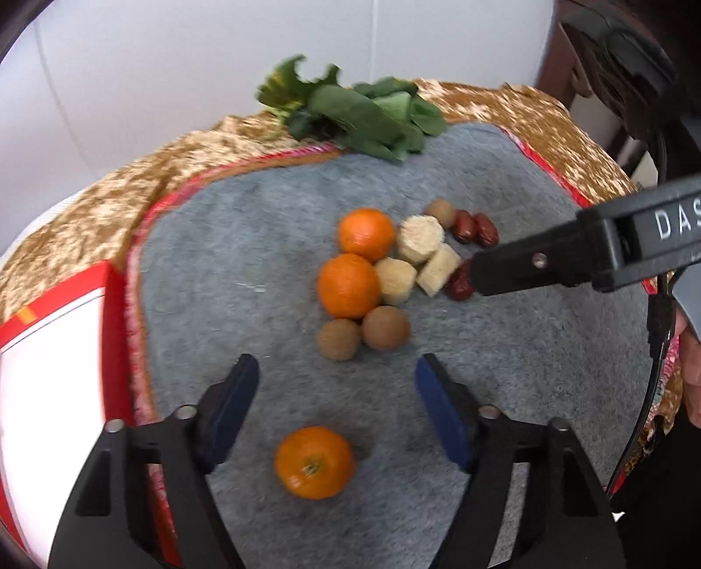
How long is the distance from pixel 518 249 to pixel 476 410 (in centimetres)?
5.8

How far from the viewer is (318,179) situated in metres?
0.194

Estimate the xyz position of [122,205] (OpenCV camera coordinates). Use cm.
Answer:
(-21.1, -8.0, 19.5)

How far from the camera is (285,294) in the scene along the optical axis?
0.159 metres

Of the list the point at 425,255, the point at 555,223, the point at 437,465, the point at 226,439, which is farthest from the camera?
the point at 555,223

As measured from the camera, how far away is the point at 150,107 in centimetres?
20.3

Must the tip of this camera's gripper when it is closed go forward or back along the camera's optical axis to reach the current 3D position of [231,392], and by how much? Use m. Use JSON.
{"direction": "back", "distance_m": 0.049}

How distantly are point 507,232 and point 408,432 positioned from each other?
0.546 ft

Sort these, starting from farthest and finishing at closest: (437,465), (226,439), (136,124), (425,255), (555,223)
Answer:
1. (136,124)
2. (555,223)
3. (425,255)
4. (437,465)
5. (226,439)

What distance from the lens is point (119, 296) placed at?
0.137 m

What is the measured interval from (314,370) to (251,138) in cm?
24.3

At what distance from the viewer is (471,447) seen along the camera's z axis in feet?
0.193

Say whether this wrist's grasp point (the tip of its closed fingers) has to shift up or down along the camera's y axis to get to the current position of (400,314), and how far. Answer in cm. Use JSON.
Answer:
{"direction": "up", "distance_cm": 2.1}

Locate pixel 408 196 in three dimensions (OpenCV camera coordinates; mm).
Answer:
(53, -67, 189)

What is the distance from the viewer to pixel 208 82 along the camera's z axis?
21.7 centimetres

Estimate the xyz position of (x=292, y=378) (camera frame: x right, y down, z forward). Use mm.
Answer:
(-24, 48, 135)

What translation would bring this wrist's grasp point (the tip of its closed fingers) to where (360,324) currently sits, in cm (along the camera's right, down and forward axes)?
(1.3, -1.5, 1.2)

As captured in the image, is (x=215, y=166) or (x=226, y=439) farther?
(x=215, y=166)

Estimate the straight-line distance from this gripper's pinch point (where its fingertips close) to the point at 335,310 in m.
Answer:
0.025

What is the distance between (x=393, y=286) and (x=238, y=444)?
121mm

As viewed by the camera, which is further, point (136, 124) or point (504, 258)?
point (136, 124)

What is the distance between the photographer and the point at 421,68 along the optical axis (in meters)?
0.286

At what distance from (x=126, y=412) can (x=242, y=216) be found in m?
0.147

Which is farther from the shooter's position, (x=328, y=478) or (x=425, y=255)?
(x=425, y=255)

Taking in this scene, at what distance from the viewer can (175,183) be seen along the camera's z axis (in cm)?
19.6

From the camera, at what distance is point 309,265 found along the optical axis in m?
0.169

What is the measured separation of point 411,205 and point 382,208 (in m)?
0.022
